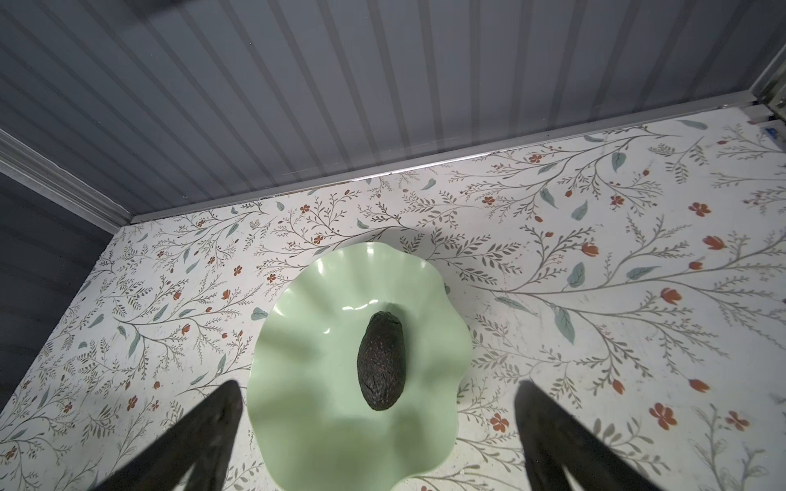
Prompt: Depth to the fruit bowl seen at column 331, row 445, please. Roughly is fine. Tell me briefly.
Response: It's about 268 mm away.

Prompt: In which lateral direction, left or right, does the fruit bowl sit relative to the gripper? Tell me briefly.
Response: Going by the photo, left.

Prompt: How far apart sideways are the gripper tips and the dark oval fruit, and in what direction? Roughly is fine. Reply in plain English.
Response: Roughly 3 mm to the right for the dark oval fruit.

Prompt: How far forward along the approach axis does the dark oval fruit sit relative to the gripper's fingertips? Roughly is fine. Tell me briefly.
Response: 134 mm or so.

